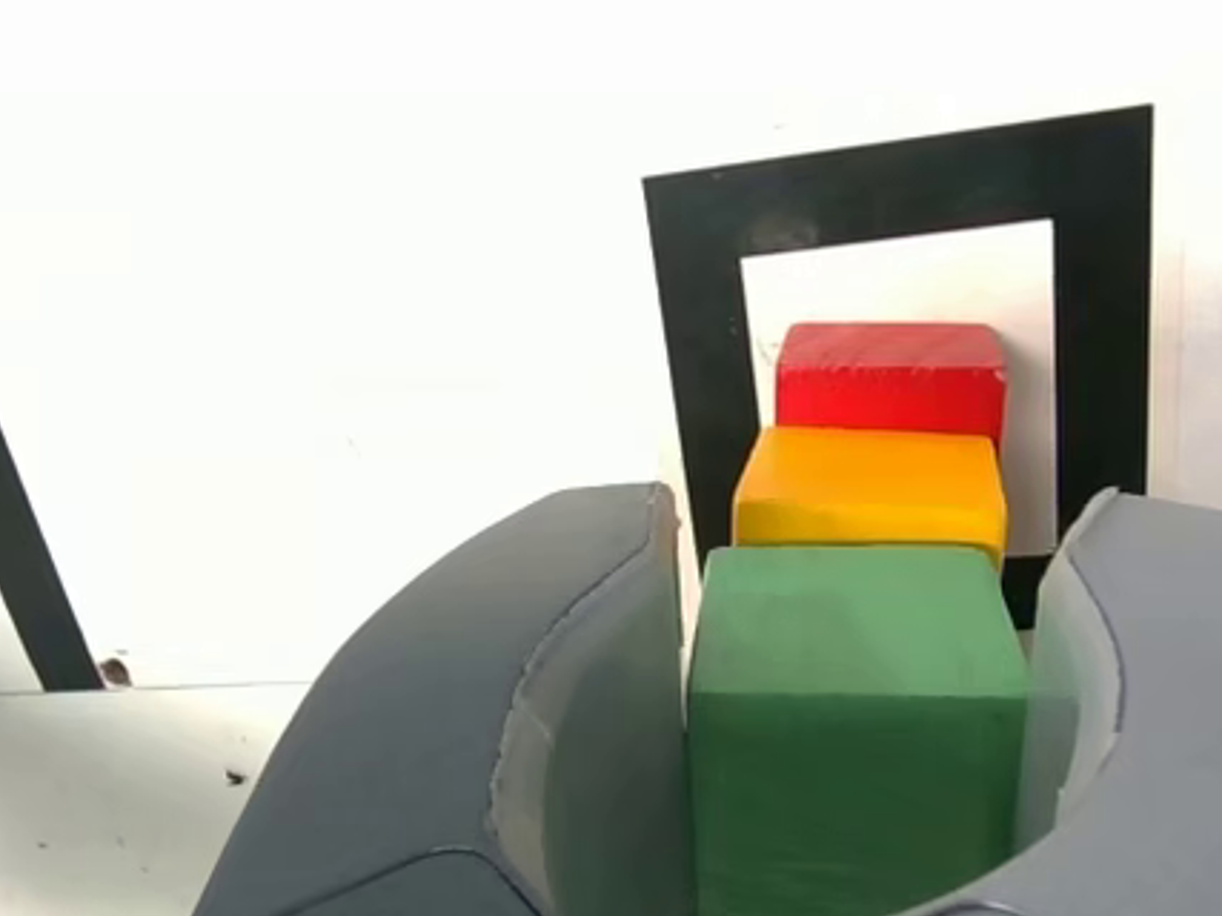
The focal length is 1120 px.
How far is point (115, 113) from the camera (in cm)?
23.8
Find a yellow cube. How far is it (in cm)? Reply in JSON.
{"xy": [825, 488], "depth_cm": 17.3}
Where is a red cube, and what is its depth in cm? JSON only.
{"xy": [914, 379], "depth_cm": 19.2}
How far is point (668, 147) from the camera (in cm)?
22.2
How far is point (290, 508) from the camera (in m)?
0.270
